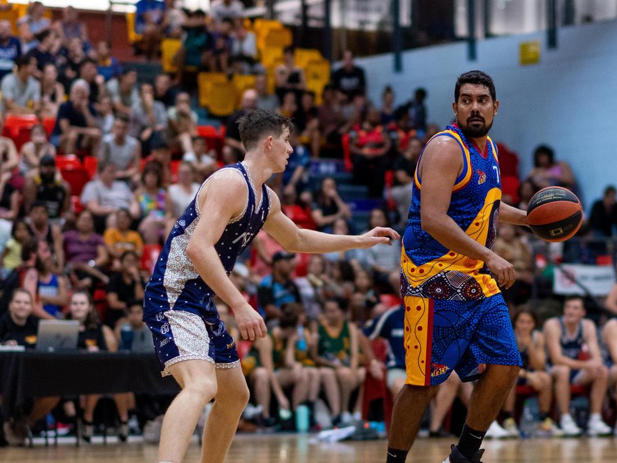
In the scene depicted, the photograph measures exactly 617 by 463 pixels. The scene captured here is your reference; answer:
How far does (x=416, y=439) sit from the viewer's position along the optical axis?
10466 millimetres

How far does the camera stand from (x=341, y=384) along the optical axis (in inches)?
460

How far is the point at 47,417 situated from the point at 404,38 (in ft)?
35.3

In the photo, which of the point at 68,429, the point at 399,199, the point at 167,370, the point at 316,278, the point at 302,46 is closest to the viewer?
the point at 167,370

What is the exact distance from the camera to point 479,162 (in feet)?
17.5

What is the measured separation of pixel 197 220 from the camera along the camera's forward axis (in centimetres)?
483

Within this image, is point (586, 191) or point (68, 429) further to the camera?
point (586, 191)

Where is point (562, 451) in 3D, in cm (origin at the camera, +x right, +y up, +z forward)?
(210, -182, 900)

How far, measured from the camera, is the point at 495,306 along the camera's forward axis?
17.4 feet

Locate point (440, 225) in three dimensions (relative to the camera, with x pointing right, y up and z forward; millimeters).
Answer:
(621, 29, 5107)

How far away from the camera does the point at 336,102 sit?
58.4 feet

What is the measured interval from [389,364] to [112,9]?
1170 cm

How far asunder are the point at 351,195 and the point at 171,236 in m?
11.9

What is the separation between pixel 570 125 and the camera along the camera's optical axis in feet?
55.0

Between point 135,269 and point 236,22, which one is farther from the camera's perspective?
point 236,22

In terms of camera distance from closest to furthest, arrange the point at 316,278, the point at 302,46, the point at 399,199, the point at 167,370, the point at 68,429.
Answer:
the point at 167,370, the point at 68,429, the point at 316,278, the point at 399,199, the point at 302,46

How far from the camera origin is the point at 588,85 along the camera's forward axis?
54.0 ft

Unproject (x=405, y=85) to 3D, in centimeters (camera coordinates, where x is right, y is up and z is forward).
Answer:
(169, 254, 1890)

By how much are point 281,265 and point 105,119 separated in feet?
12.9

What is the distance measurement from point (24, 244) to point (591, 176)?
349 inches

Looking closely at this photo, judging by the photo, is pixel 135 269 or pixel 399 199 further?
pixel 399 199

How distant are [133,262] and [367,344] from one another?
8.58 feet

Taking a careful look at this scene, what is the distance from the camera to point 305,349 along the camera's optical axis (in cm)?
1176
